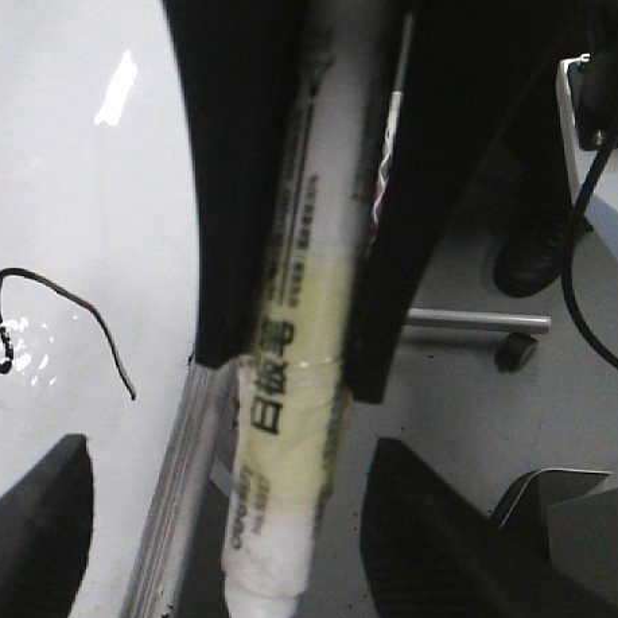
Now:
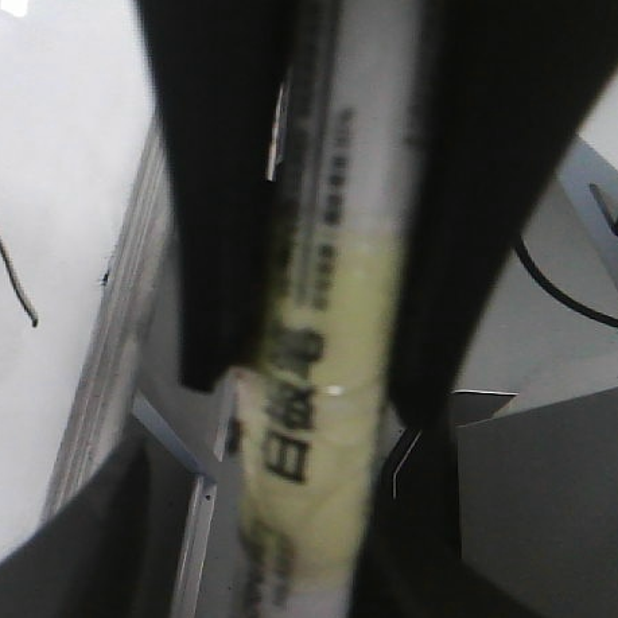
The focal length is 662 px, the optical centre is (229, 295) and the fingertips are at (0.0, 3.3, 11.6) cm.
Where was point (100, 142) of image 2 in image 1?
[187, 244]
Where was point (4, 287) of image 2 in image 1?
[110, 368]
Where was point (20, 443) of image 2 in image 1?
[120, 497]
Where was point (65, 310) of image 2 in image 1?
[157, 386]
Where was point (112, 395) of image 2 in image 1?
[194, 458]
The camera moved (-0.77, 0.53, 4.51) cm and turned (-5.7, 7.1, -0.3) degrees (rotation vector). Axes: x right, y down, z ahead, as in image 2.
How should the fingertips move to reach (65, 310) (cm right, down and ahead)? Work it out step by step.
Same point in image 1: (157, 386)
Lens distortion: small
With the camera's turn undone = (157, 386) rotated by (5.7, -7.1, 0.3) degrees = (73, 320)
Disparity in y = 320 − 310 = 10 px
Pixels from centre = 320 − 295 = 25 px
Depth = (focal length × move down − pixels from centre × move ahead) ÷ disparity = (662 × 0.53 − 25 × 4.51) ÷ 10 = (350.86 − 112.75) ÷ 10 = 238.11 ÷ 10 = 23.8 cm
Right of the camera = (x − centre x) × depth ÷ focal length = (65 − 229) × 23.8 ÷ 662 = -5.9 cm
Down from the camera = (y − centre y) × depth ÷ focal length = (310 − 295) × 23.8 ÷ 662 = 0.5 cm
From the fingertips = (right, down, depth) − fingertips = (-5.9, 0.5, 23.8) − (0.0, 3.3, 11.6) = (-5.9, -2.8, 12.2) cm
Between the fingers? no
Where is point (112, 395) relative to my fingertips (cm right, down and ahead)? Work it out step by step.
Same point in image 1: (194, 458)
Lens distortion: small
With the camera's turn undone = (194, 458) rotated by (5.7, -7.1, 0.3) degrees = (112, 391)
Disparity in y = 391 − 395 = -4 px, too small to triangulate
Estimated depth ≈ 22.9 cm
Right of the camera = (x − centre x) × depth ÷ focal length = (112 − 229) × 22.9 ÷ 662 = -4.0 cm
Down from the camera = (y − centre y) × depth ÷ focal length = (395 − 295) × 22.9 ÷ 662 = 3.5 cm
From the fingertips = (right, down, depth) − fingertips = (-4.0, 3.5, 22.9) − (0.0, 3.3, 11.6) = (-4.0, 0.2, 11.3) cm
Between the fingers? no
